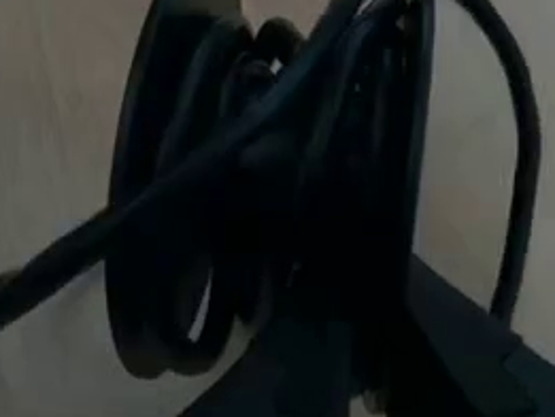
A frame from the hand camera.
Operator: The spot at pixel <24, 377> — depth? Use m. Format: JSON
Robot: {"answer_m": 0.137}
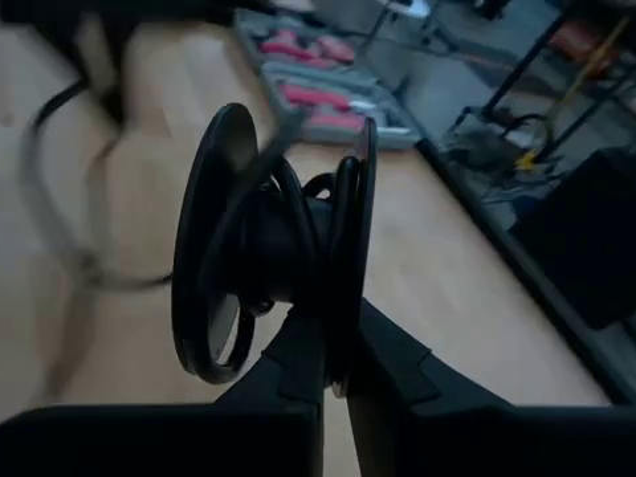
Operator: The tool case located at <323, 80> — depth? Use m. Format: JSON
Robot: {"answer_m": 0.573}
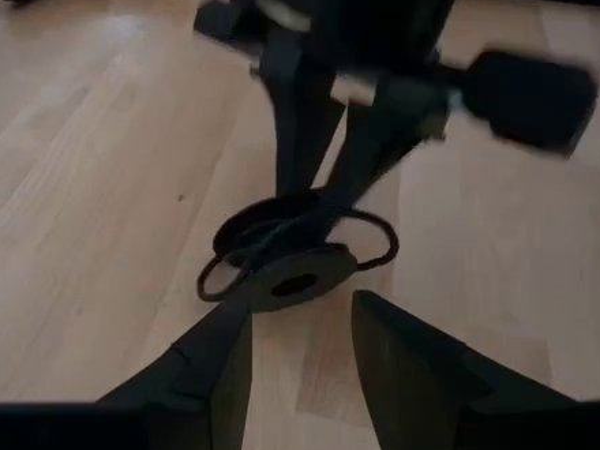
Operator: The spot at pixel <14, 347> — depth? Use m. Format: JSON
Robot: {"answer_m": 0.226}
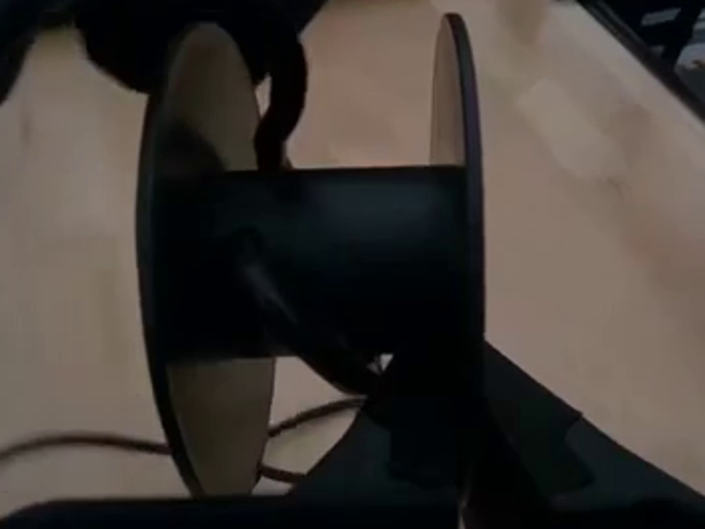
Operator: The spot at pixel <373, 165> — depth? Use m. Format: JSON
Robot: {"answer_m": 0.386}
